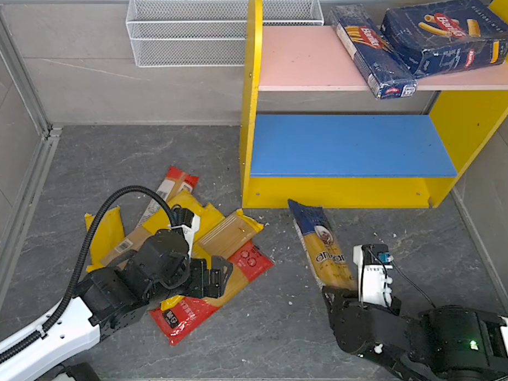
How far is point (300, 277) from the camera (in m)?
0.928
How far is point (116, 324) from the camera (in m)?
0.525
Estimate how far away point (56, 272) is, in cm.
93.1
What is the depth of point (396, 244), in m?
0.977
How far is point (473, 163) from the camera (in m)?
0.904
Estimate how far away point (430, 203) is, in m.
1.044
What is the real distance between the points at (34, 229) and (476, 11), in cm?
108.9
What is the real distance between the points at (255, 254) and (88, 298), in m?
0.477
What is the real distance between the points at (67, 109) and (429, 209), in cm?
106.5
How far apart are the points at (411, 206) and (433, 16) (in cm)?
48.9
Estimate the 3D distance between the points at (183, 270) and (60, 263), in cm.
43.0
